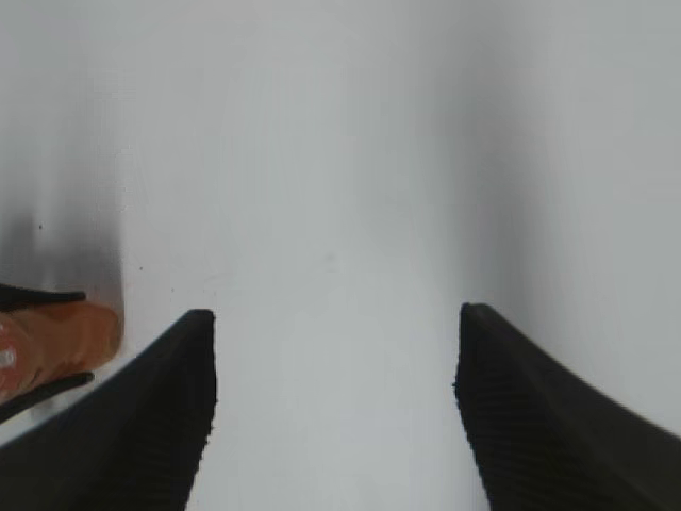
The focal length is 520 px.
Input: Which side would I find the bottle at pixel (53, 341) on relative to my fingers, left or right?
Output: Left
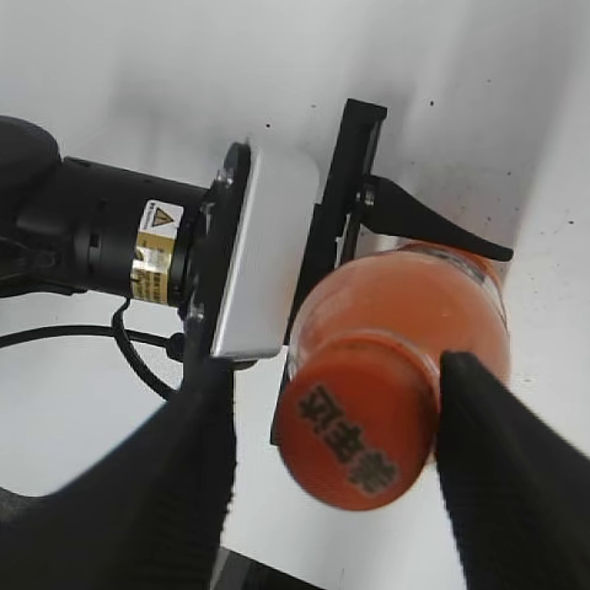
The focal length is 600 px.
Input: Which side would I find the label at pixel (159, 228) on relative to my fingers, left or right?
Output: Left
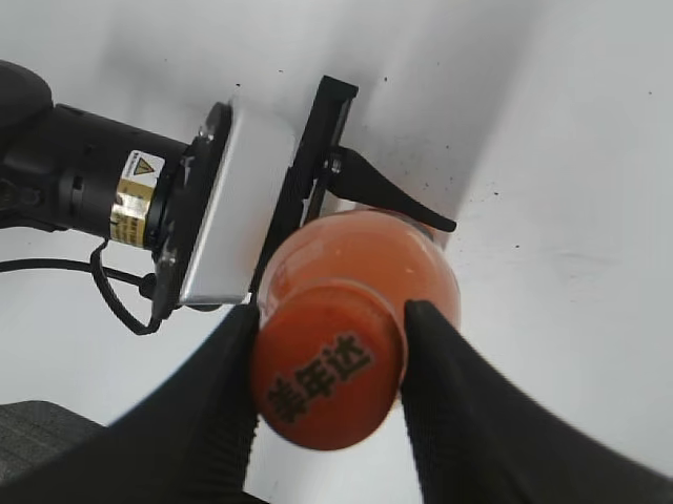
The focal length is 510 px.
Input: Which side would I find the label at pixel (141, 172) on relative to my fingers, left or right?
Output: Left
